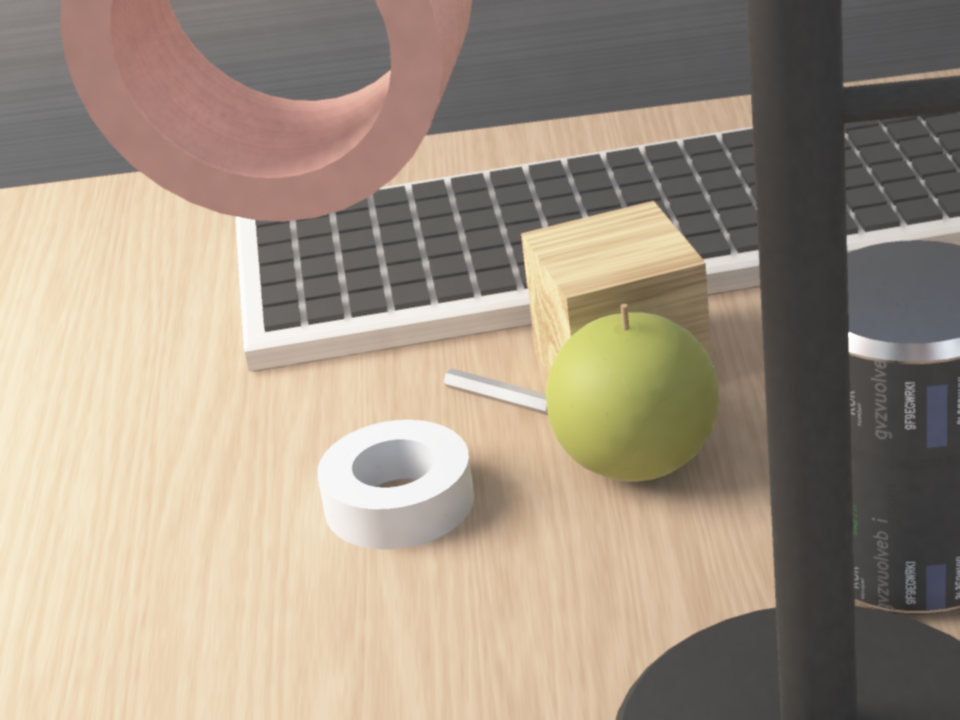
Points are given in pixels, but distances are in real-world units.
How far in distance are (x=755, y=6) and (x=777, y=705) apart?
0.25 meters

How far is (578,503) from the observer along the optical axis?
30.55 inches

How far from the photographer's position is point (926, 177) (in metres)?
0.93

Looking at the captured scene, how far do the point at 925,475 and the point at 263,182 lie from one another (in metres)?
0.24

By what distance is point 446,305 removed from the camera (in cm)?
88.5

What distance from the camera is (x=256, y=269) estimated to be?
931 mm

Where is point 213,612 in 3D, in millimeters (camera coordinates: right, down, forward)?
(-97, 92, 745)

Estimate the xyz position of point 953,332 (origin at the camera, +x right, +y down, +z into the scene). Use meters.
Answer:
(0.149, -0.009, 0.644)

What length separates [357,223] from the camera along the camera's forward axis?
3.121ft

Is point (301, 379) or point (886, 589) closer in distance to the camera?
point (886, 589)

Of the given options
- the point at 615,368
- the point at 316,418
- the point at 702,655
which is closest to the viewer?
the point at 702,655

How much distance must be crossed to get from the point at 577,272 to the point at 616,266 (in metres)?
0.02

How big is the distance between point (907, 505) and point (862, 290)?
7.2 cm

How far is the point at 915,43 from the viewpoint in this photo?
1.15m

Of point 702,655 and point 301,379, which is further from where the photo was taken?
point 301,379

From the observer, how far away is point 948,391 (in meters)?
0.65

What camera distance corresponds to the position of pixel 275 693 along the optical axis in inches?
27.70

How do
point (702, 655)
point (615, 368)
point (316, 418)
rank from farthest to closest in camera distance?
point (316, 418)
point (615, 368)
point (702, 655)

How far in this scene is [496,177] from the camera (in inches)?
38.37

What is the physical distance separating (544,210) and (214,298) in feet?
0.52

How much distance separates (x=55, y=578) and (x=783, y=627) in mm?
301

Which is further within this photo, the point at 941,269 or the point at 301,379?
the point at 301,379

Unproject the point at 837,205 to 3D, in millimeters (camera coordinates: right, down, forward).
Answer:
(93, -40, 529)
